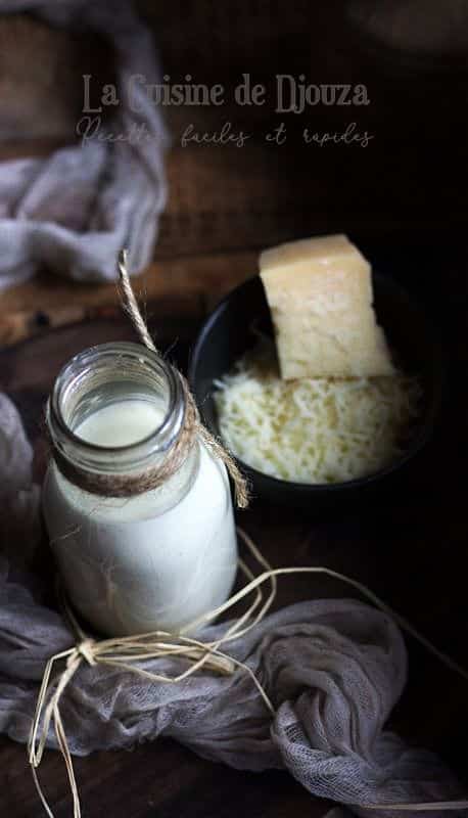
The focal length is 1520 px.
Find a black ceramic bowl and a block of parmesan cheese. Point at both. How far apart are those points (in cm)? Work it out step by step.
Black ceramic bowl: pixel (240, 338), depth ≈ 78.4 cm
Block of parmesan cheese: pixel (323, 310), depth ≈ 74.7 cm
Difference in the image plane ≈ 4.2 cm
Depth difference = 78.4 - 74.7 = 3.7 cm
Straight-line distance = sqrt(difference in the image plane^2 + depth difference^2) = sqrt(4.2^2 + 3.7^2) = 5.6 cm
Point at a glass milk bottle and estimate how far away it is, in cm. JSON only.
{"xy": [141, 527], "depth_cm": 62.0}
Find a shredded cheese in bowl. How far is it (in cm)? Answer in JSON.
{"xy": [312, 421], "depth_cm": 75.5}
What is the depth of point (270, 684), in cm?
68.3
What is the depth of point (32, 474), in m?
0.74
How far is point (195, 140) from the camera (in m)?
0.89
